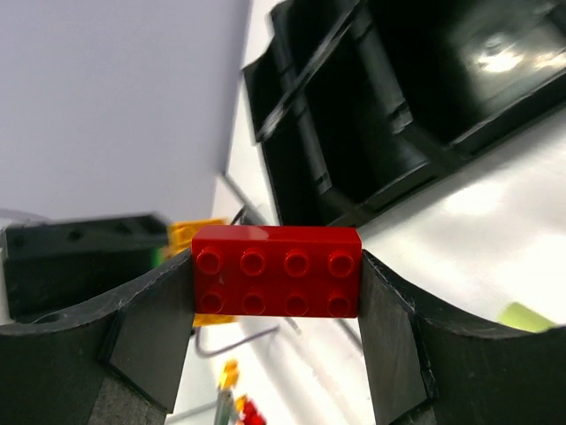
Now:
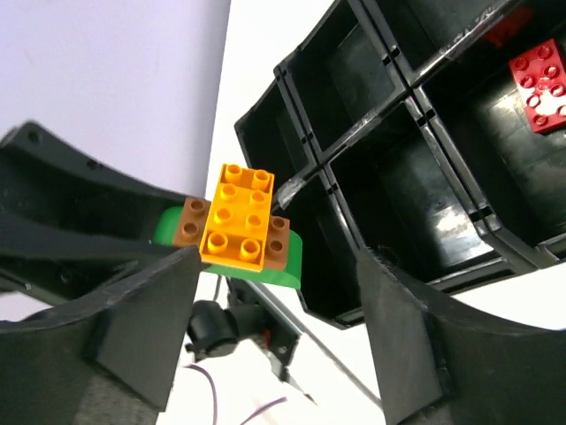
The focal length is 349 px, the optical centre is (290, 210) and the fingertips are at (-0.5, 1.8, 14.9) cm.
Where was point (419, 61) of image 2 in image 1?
out of view
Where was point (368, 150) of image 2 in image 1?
[337, 69]
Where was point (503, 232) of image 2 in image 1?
[416, 128]
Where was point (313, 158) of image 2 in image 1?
[290, 85]
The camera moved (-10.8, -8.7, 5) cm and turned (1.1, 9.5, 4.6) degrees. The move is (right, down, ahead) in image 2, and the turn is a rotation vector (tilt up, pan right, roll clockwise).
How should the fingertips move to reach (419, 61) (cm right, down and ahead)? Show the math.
In image 1: out of view, so can't triangulate
Estimated depth ≈ 29.9 cm
Right of the camera ≈ 11.2 cm
Down from the camera ≈ -12.9 cm
From the fingertips = (right, down, depth) - fingertips = (11.2, -12.9, 29.9) - (-0.5, 1.8, 14.9) = (11.7, -14.7, 15.0) cm
Between the fingers? no
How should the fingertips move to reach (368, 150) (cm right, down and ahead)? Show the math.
In image 1: (337, 69)
Lens distortion: small
Corrected for the turn = (337, 69) rotated by (-1.1, -9.5, -4.6) degrees = (268, 77)
Disparity in x = 268 - 368 = -100 px
Pixels from centre = 268 - 290 = -22 px
Depth = (focal length × move right - pixels from centre × move ahead) / disparity = (349 × (-10.8) - (-22) × 5) / (-100) = (-3769.2 - (-110)) / (-100) = -3659.2 / (-100) = 36.6 cm
Right of the camera = (x - centre x) × depth / focal length = (368 - 290) × 36.6 / 349 = 8.2 cm
Down from the camera = (y - centre y) × depth / focal length = (150 - 210) × 36.6 / 349 = -6.3 cm
From the fingertips = (right, down, depth) - fingertips = (8.2, -6.3, 36.6) - (-0.5, 1.8, 14.9) = (8.7, -8.1, 21.7) cm
Between the fingers? no
